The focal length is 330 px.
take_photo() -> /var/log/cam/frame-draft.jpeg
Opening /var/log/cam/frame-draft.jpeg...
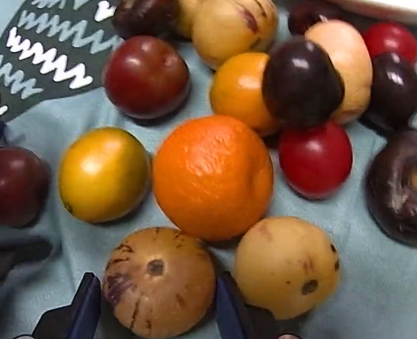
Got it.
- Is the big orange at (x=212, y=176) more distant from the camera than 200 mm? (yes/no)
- no
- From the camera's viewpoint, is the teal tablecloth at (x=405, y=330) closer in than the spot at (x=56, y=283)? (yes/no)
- yes
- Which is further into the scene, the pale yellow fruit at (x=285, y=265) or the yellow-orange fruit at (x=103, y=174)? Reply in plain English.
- Of the pale yellow fruit at (x=285, y=265) and the yellow-orange fruit at (x=103, y=174), the one farther from the camera is the yellow-orange fruit.
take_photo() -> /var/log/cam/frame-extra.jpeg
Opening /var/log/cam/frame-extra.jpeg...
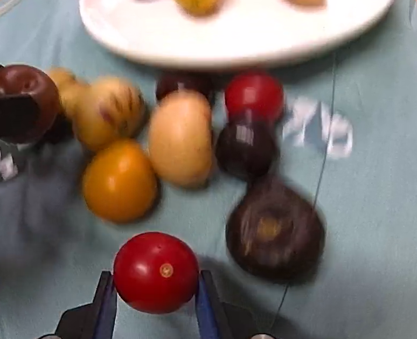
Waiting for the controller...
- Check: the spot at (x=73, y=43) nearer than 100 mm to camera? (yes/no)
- no
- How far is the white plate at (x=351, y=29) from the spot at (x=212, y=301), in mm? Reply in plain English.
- Straight-line distance, the white plate at (x=351, y=29) to the spot at (x=212, y=301): 153 mm.
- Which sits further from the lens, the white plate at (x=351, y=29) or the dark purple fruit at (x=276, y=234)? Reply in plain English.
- Ranking the dark purple fruit at (x=276, y=234) and the white plate at (x=351, y=29) by depth, the farther comes out as the white plate.
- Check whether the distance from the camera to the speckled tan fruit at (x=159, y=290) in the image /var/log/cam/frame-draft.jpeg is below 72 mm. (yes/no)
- no
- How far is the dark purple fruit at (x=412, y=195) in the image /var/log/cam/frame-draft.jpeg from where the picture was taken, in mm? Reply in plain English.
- The range from the camera to the dark purple fruit at (x=412, y=195) in the image /var/log/cam/frame-draft.jpeg is 112 mm.
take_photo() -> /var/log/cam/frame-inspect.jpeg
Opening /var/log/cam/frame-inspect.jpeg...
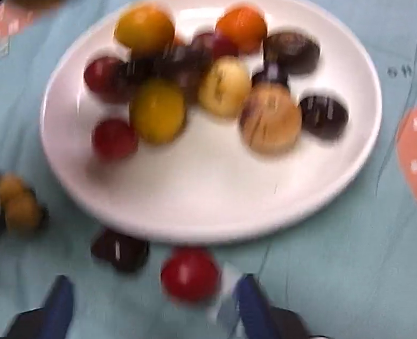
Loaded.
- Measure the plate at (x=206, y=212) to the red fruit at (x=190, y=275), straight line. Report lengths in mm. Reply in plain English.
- The direct distance between the plate at (x=206, y=212) and the red fruit at (x=190, y=275) works out to 46 mm.
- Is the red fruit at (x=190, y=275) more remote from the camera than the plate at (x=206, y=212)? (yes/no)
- no
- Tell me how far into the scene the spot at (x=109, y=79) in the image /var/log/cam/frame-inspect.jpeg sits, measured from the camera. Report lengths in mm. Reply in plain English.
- The camera is separated from the spot at (x=109, y=79) in the image /var/log/cam/frame-inspect.jpeg by 234 mm.
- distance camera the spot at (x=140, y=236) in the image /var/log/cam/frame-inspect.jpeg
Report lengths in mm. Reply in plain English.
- Relative to the camera, the spot at (x=140, y=236) in the image /var/log/cam/frame-inspect.jpeg sits at a depth of 188 mm.
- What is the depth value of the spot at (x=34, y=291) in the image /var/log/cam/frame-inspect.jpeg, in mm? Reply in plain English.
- The z-distance from the camera to the spot at (x=34, y=291) in the image /var/log/cam/frame-inspect.jpeg is 184 mm.
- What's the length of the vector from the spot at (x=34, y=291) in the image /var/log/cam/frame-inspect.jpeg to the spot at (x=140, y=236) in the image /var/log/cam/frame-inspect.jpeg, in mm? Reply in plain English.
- The vector from the spot at (x=34, y=291) in the image /var/log/cam/frame-inspect.jpeg to the spot at (x=140, y=236) in the image /var/log/cam/frame-inspect.jpeg has a length of 84 mm.
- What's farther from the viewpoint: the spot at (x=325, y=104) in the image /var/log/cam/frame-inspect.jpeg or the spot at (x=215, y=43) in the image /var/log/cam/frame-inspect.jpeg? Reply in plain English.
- Between the spot at (x=325, y=104) in the image /var/log/cam/frame-inspect.jpeg and the spot at (x=215, y=43) in the image /var/log/cam/frame-inspect.jpeg, the more distant from the lens is the spot at (x=215, y=43) in the image /var/log/cam/frame-inspect.jpeg.
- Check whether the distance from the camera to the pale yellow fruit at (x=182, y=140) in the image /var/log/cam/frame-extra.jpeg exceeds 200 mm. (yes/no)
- no
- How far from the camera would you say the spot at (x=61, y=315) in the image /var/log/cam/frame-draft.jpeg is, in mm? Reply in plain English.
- The camera depth at the spot at (x=61, y=315) in the image /var/log/cam/frame-draft.jpeg is 83 mm.
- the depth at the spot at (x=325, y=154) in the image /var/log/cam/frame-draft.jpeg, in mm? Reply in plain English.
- Relative to the camera, the spot at (x=325, y=154) in the image /var/log/cam/frame-draft.jpeg sits at a depth of 118 mm.
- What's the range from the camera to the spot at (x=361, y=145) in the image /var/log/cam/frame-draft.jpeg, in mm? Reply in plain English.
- The estimated depth of the spot at (x=361, y=145) in the image /var/log/cam/frame-draft.jpeg from the camera is 142 mm.
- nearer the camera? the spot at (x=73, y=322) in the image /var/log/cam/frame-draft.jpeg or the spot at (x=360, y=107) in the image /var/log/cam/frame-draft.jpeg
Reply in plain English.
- For the spot at (x=73, y=322) in the image /var/log/cam/frame-draft.jpeg versus the spot at (x=360, y=107) in the image /var/log/cam/frame-draft.jpeg, closer to the camera is the spot at (x=73, y=322) in the image /var/log/cam/frame-draft.jpeg.
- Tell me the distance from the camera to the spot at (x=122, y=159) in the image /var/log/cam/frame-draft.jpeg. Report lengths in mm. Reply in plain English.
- Relative to the camera, the spot at (x=122, y=159) in the image /var/log/cam/frame-draft.jpeg sits at a depth of 126 mm.
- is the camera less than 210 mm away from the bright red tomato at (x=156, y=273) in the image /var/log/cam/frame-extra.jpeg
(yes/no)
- yes
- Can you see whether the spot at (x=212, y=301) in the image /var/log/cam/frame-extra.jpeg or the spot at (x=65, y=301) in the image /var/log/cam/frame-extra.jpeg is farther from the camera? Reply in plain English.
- Looking at the spot at (x=212, y=301) in the image /var/log/cam/frame-extra.jpeg and the spot at (x=65, y=301) in the image /var/log/cam/frame-extra.jpeg, the one further back is the spot at (x=65, y=301) in the image /var/log/cam/frame-extra.jpeg.
